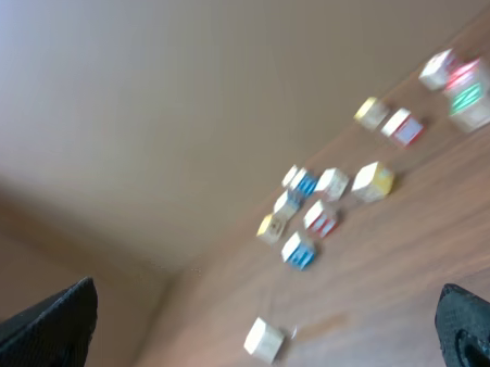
### Quick one: in the hand's frame, is the bird cube at pixel [264, 338] up or down from the tool line, and how far?
Should be 27 centimetres down.

### By how much should the gripper move forward to bring its tips level with the cat cube at pixel [298, 252]?
Estimated 31 centimetres.

### Give the lateral move that would center the gripper on the red-faced cube at pixel [322, 215].
7 centimetres to the right, approximately.

### How far ahead along the tool axis is the bird cube at pixel [264, 338] from the TCP?
22 centimetres forward.

### Identify whether the cat cube at pixel [298, 252] is left or right of the gripper in the image.
The cat cube at pixel [298, 252]? right.

### Robot, how far forward along the gripper's axis is the red-faced cube at pixel [322, 215] from your fingertips?
About 33 centimetres along the axis.

